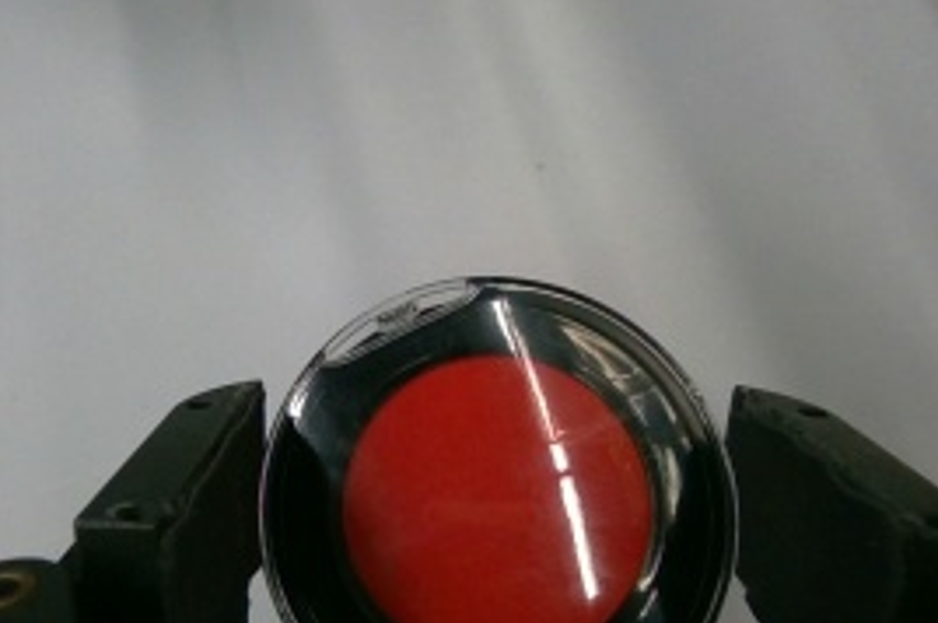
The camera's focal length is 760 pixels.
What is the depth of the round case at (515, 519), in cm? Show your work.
Real size ≈ 5.2 cm
Edge pixels: (264, 519), (733, 519)
Size in the image = 733 − 264 = 469 px
Depth = focal length × real size ÷ size in the image = 760 × 5.2 ÷ 469 = 8.4 cm
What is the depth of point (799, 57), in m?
0.179
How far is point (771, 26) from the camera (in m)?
0.183
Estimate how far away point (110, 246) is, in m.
0.179
